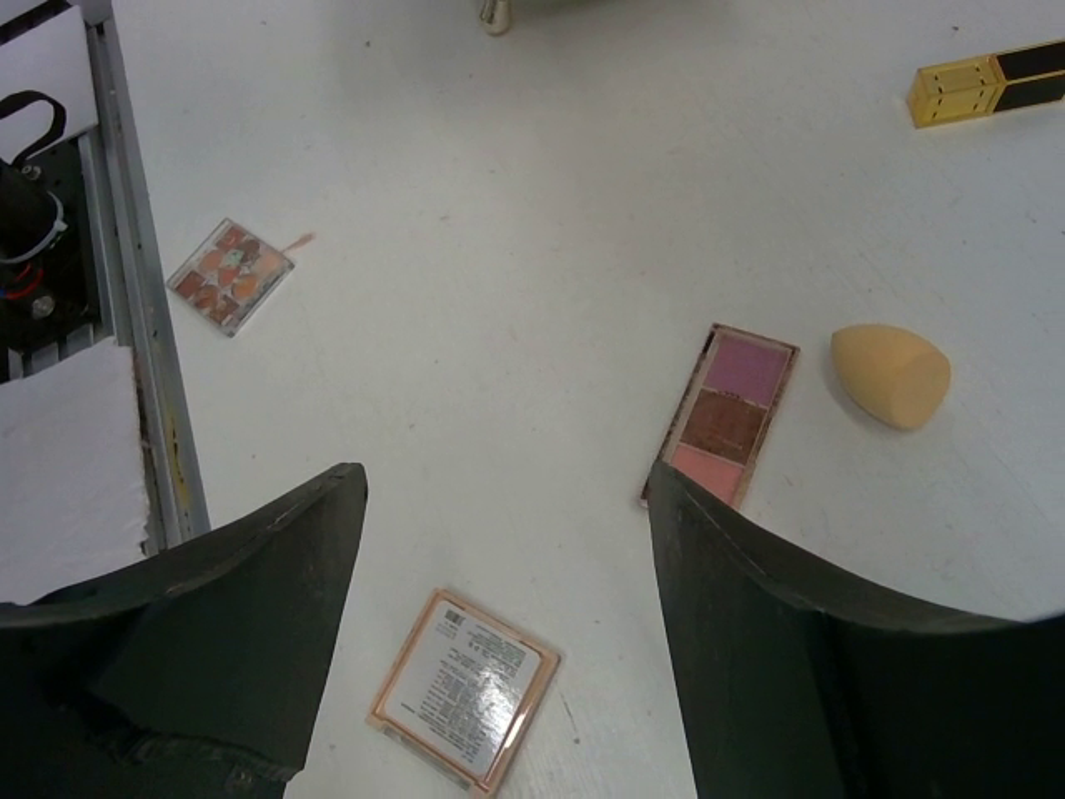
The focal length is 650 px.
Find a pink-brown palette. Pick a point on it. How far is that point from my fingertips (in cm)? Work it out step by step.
Where the fingertips would meet: at (505, 481), depth ≈ 14.9 cm
Pink-brown palette: at (719, 428), depth ≈ 32.6 cm
Ahead = object depth − fingertip depth = 32.6 − 14.9 = 17.7 cm
Right of the fingertips ≈ 10.0 cm
Down from the fingertips ≈ -0.7 cm
Distance = √(ahead² + right² + down²) = √(17.7² + 10.0² + (-0.7)²) = 20.3 cm
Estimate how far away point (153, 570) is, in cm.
8.6
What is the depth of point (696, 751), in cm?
11.0
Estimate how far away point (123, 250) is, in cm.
49.5
